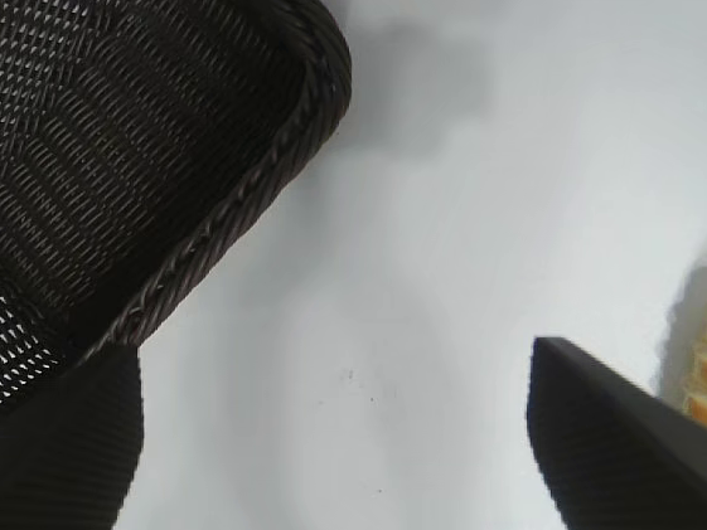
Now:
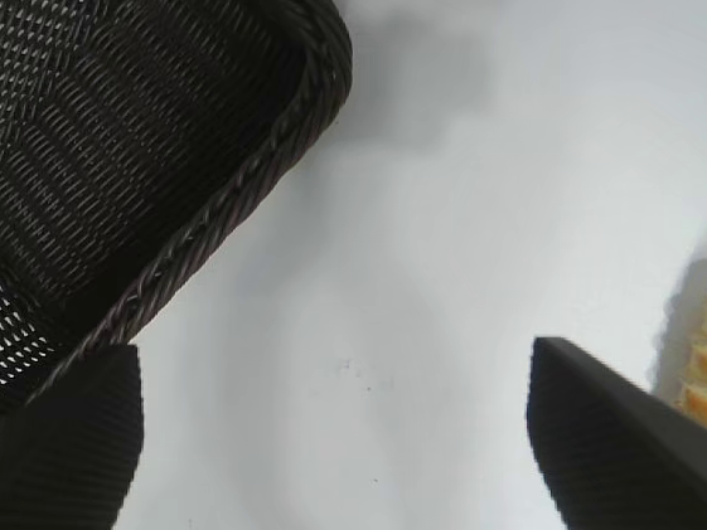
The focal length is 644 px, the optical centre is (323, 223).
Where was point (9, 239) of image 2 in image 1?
[13, 251]
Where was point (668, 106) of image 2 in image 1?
[667, 114]
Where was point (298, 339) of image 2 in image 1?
[300, 349]
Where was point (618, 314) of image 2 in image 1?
[620, 322]
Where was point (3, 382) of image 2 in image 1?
[7, 394]
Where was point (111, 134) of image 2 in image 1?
[113, 146]
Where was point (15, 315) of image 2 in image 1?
[19, 327]
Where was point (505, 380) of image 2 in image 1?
[508, 389]
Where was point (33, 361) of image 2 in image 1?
[37, 374]
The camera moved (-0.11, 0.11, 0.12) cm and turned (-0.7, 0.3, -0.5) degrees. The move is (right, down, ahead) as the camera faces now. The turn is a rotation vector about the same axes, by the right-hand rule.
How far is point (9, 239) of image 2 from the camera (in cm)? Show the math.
Same point in image 1: (13, 251)
Lens distortion: small
Corrected for the turn = (13, 251) rotated by (0.7, -0.3, 0.5) degrees = (9, 240)
Parallax in y = 240 - 239 = 1 px, too small to triangulate
Depth by eye ~ 37.3 cm
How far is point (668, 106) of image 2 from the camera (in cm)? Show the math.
Same point in image 1: (667, 114)
Lens distortion: small
Corrected for the turn = (667, 114) rotated by (0.7, -0.3, 0.5) degrees = (664, 109)
Parallax in x = 664 - 668 = -4 px, too small to triangulate
Depth by eye ~ 27.4 cm
